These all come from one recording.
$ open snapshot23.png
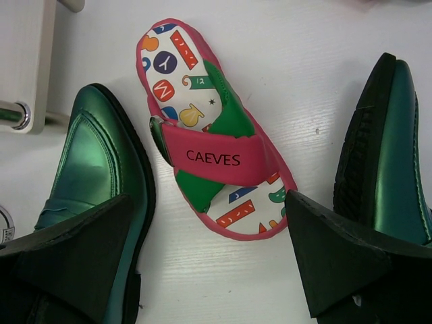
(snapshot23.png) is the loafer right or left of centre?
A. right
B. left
B. left
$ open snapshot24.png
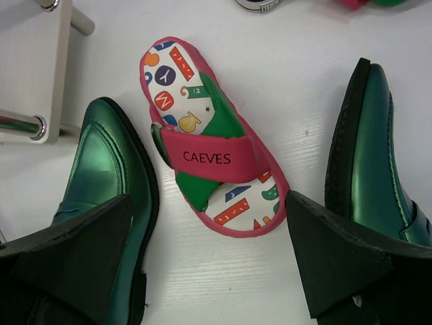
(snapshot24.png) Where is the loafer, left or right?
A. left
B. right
A. left
